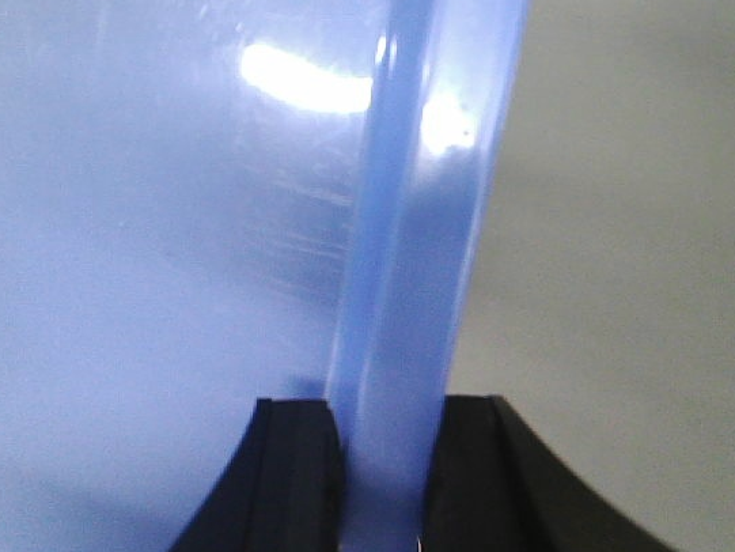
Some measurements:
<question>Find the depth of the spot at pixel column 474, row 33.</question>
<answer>3.9 in.</answer>
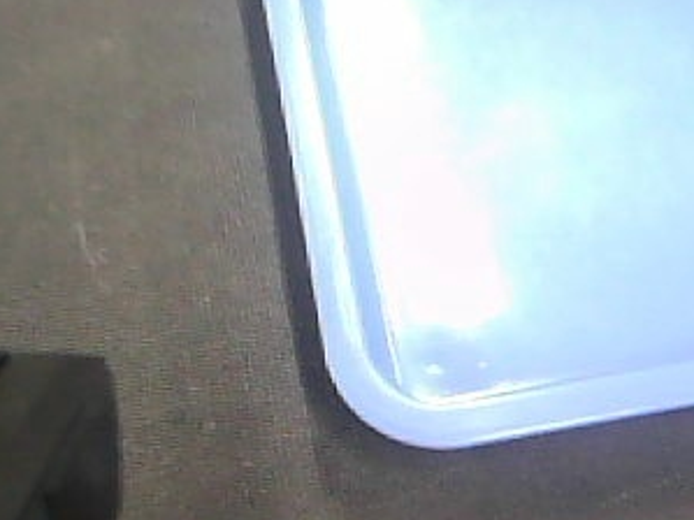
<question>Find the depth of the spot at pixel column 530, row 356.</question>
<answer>15.6 in.</answer>
